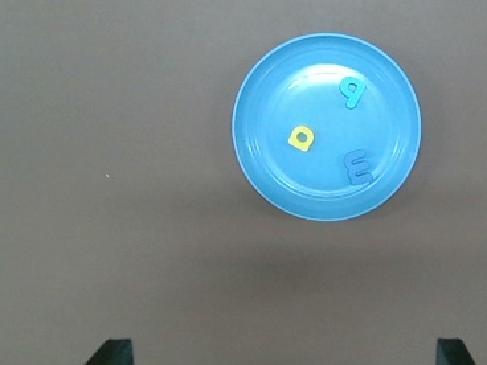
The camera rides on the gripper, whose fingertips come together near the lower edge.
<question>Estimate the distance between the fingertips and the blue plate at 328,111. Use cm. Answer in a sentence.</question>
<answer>I estimate 41 cm.</answer>
